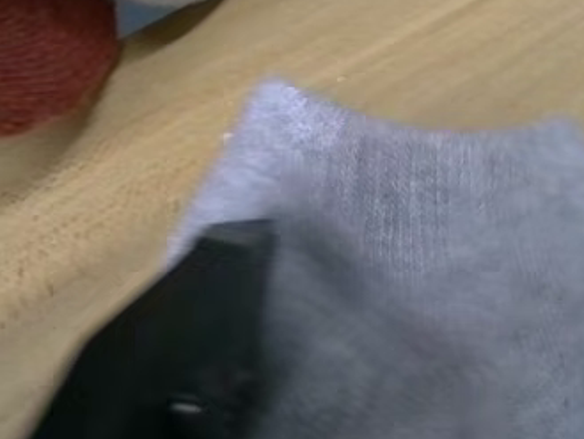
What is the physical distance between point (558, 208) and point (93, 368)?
0.256ft

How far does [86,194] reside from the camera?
0.439 ft

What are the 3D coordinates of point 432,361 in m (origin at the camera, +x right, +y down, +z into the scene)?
(0.020, 0.021, 0.099)

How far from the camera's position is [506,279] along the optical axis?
0.350 feet

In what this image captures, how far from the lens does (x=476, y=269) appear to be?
0.108 meters

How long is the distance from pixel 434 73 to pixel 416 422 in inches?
3.13

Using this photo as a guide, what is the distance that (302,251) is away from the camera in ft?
0.357

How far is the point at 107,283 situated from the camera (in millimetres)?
128

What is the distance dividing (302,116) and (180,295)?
2.10 inches

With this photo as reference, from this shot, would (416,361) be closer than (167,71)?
Yes

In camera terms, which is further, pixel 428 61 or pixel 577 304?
pixel 428 61

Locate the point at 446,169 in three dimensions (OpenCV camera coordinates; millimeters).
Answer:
(26, -9, 118)

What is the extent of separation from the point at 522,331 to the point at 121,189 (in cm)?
7.7

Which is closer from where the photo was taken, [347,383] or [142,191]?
[347,383]

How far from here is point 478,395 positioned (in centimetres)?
9.6

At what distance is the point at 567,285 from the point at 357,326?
3.4 cm

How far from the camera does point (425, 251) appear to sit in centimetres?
10.9

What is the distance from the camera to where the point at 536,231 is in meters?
0.111

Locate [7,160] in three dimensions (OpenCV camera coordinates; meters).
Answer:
(-0.052, -0.011, 0.136)

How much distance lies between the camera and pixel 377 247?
0.359ft
